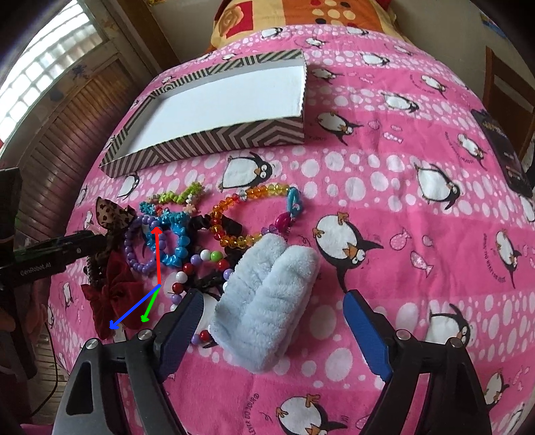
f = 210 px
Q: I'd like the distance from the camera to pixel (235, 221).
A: 0.176 meters
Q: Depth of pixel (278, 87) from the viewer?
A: 0.245 meters
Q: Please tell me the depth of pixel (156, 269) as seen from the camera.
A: 0.178 meters
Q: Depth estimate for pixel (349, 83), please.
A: 0.222 meters
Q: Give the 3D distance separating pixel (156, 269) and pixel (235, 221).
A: 0.092 meters
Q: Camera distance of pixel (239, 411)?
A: 0.113 meters
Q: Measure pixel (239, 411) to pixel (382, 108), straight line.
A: 0.343 meters
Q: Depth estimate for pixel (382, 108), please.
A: 0.191 meters
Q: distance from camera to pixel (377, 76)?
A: 0.215 meters
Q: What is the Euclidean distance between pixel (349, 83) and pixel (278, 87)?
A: 0.104 meters
